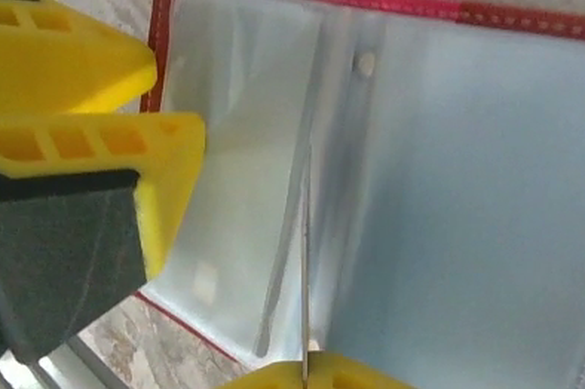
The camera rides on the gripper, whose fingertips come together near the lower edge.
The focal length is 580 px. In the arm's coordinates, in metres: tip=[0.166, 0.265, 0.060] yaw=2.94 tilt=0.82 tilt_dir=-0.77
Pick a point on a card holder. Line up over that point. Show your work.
Card holder: at (563, 31)
Where the gripper would land: (433, 324)
Offset right in the picture ≈ 0.027 m
Offset up in the picture ≈ 0.059 m
Picture right, in the arm's axes = (cos(yaw), sin(yaw)) = (cos(2.94), sin(2.94)) = (-0.980, 0.200)
Picture up, in the arm's axes = (-sin(yaw), cos(yaw)) = (-0.200, -0.980)
Move = offset right × picture right + offset up × picture up = 0.027 × (-0.980, 0.200) + 0.059 × (-0.200, -0.980) = (-0.038, -0.052) m
Target = tip + move = (0.166, 0.265) + (-0.038, -0.052) = (0.128, 0.213) m
Distance to move = √((-0.038)² + (-0.052)²) = 0.064 m
Already lined up (within 0.02 m)? 0.064 ≥ 0.02, so no
